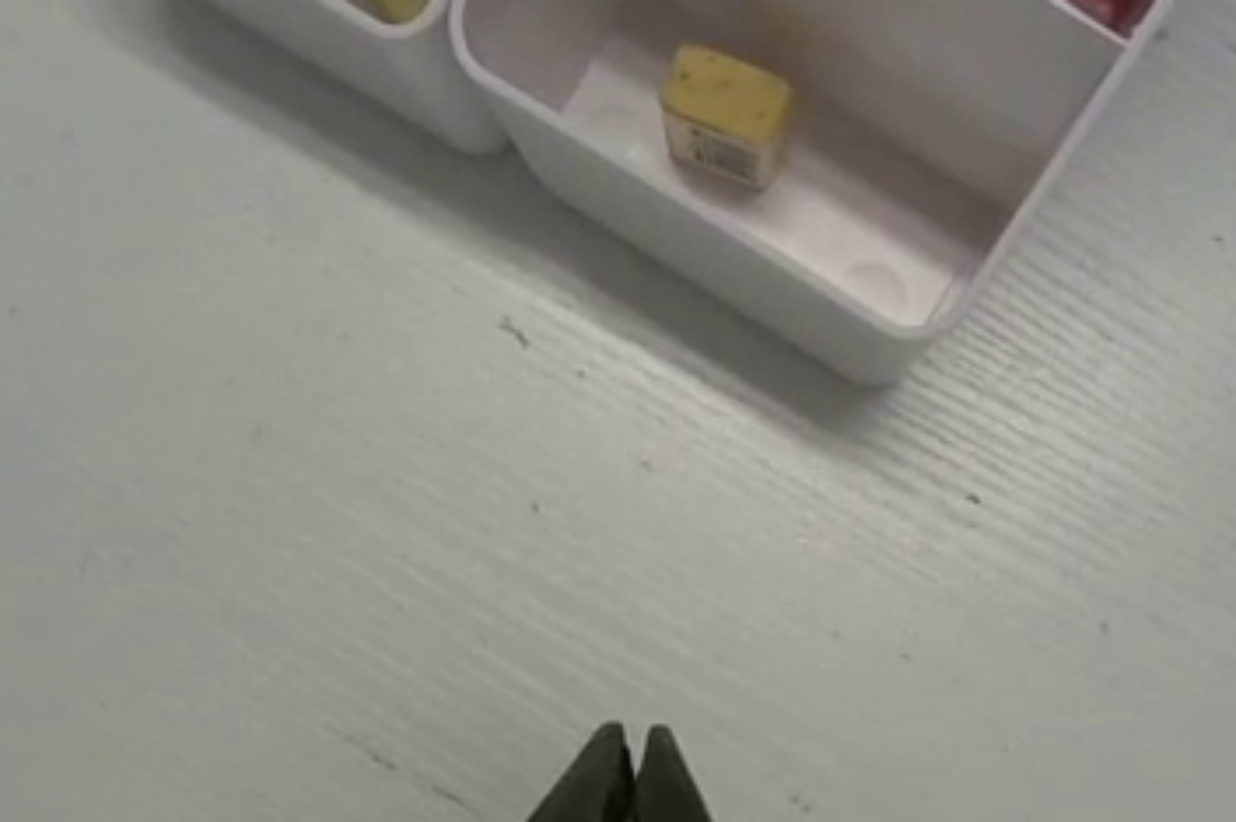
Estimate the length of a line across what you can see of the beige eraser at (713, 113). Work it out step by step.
Actual span ≈ 2.3 cm
Edge pixels: (664, 97), (784, 136)
Span in the image = sqrt((784 - 664)^2 + (136 - 97)^2) = 126 px
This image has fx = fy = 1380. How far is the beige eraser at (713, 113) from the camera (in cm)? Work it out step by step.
Depth = focal length * actual span / span in the image = 1380 * 2.3 / 126 = 25.2 cm
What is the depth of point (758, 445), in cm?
28.6
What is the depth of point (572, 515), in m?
0.29
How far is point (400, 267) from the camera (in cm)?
28.8
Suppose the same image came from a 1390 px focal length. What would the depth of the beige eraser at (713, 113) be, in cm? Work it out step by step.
Depth = focal length * actual span / span in the image = 1390 * 2.3 / 126 = 25.4 cm
